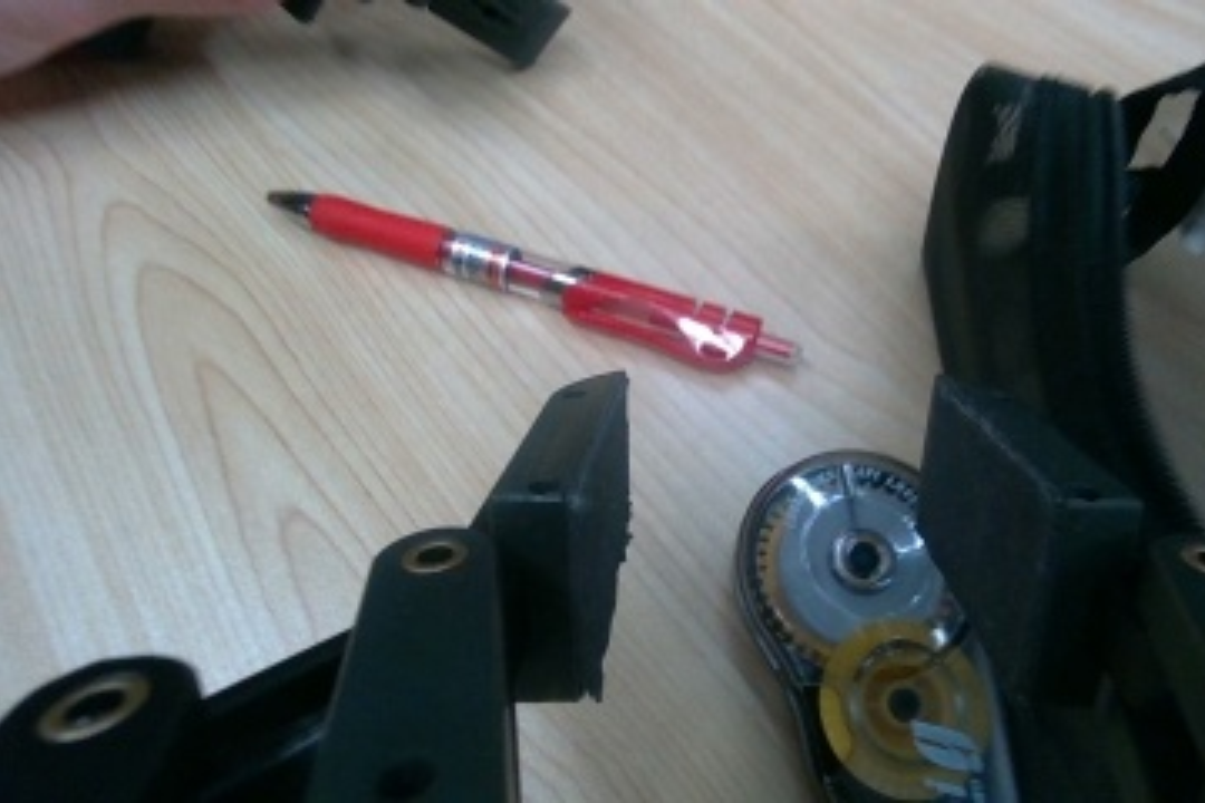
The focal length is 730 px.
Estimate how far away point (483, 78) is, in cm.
23.8
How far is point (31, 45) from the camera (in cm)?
19.4
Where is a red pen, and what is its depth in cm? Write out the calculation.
Pixel: (533, 279)
Edges: (307, 221), (793, 360)
Span in the image = sqrt((793 - 307)^2 + (360 - 221)^2) = 505 px
Actual span ≈ 13.4 cm
Distance = focal length * actual span / span in the image = 730 * 13.4 / 505 = 19.4 cm
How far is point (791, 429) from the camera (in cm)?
17.6
